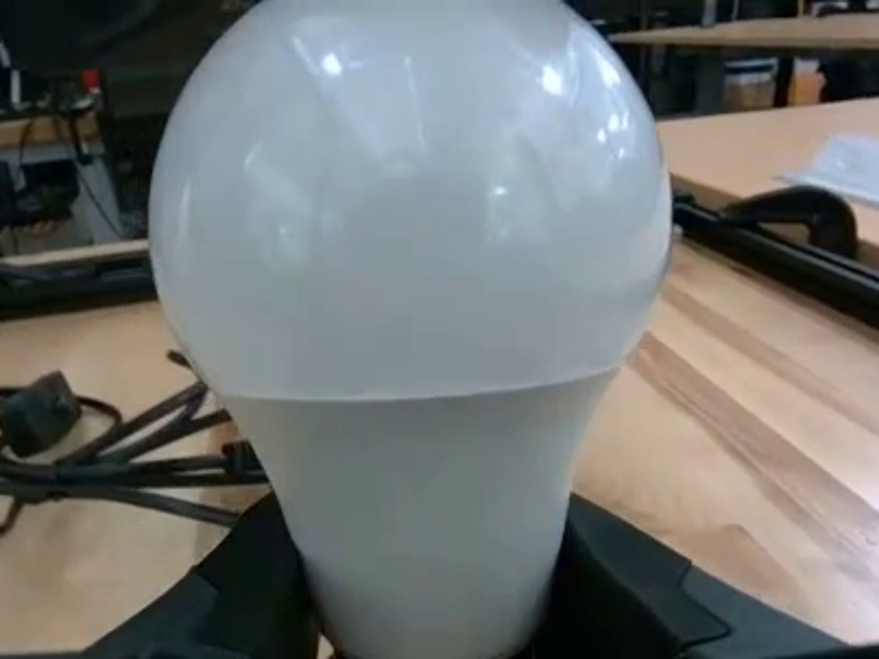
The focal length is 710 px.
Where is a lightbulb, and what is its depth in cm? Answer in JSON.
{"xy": [408, 193], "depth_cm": 6.2}
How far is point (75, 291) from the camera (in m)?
0.487
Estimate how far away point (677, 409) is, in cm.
30.4
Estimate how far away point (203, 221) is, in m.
0.068
